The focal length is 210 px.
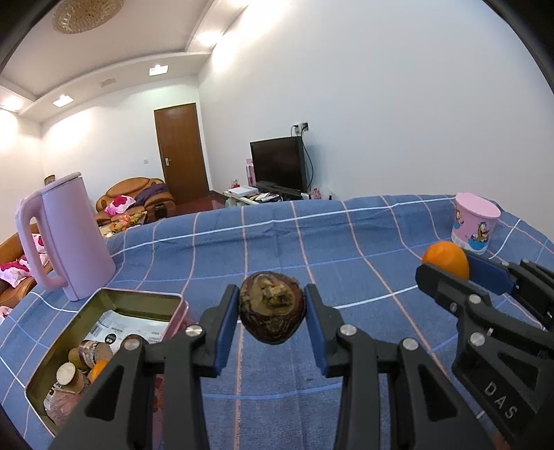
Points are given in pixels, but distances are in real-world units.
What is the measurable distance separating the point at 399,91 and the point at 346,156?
59.2 cm

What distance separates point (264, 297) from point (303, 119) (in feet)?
5.610

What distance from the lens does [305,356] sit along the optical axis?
0.547 feet

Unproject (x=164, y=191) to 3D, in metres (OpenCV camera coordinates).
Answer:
(-1.746, -0.738, 3.127)

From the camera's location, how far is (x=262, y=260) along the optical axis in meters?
0.317

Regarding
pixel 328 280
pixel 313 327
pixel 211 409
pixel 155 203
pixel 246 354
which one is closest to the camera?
pixel 313 327

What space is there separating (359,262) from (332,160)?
1.293m

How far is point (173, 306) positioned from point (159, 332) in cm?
4.2

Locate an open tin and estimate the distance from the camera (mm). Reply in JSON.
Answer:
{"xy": [114, 305], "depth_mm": 222}

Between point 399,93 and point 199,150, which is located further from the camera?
point 199,150

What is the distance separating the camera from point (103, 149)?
2.773m

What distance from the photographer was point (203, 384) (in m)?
0.145

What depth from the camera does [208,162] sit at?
4.036m

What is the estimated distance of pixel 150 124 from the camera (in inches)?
124.41

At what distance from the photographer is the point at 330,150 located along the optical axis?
1.381 metres

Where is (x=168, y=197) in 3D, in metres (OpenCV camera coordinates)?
(-1.572, -0.602, 2.942)

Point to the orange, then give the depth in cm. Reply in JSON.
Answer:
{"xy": [446, 260], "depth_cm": 9.3}

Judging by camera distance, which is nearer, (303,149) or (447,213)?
(447,213)

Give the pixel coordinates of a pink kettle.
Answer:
[68,235]

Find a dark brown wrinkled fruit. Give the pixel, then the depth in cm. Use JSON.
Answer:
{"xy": [273, 306], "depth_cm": 10.0}

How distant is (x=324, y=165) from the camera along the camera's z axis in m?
1.488
